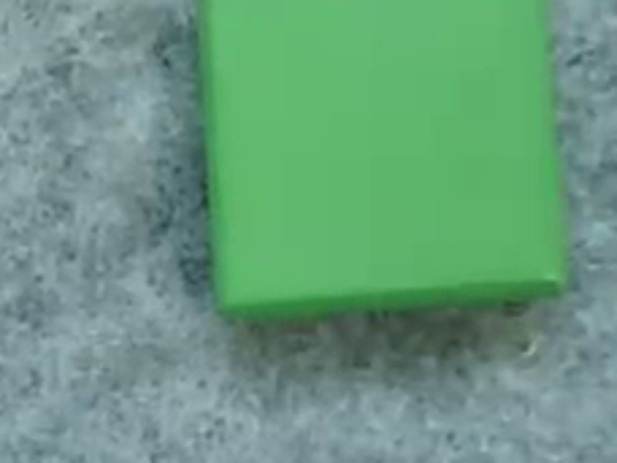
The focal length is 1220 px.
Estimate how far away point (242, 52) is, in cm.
12.4
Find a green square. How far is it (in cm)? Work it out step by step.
Position in the image: (385, 136)
Edges: (206, 146), (557, 122)
Apparent span = √((557 - 206)² + (146 - 122)²) = 352 px
Real span ≈ 3.4 cm
Depth = focal length × real span / apparent span = 1220 × 3.4 / 352 = 11.8 cm
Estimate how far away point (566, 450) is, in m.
0.127
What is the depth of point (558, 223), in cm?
12.0
